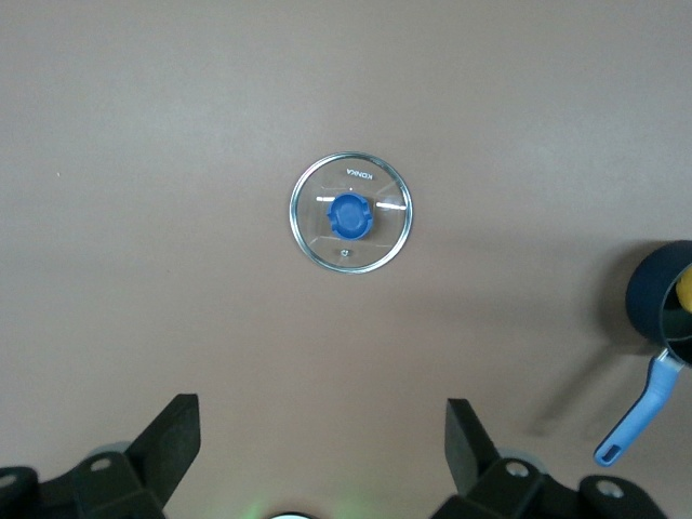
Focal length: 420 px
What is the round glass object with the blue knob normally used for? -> Covering a pot or pan
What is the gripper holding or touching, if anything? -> The gripper isn't holding anything.
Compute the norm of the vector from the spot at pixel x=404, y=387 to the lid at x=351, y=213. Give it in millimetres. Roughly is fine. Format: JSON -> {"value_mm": 292}
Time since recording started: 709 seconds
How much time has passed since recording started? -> 709 seconds have passed since recording started.
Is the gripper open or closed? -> The gripper is open.
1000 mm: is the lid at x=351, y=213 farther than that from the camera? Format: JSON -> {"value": false}
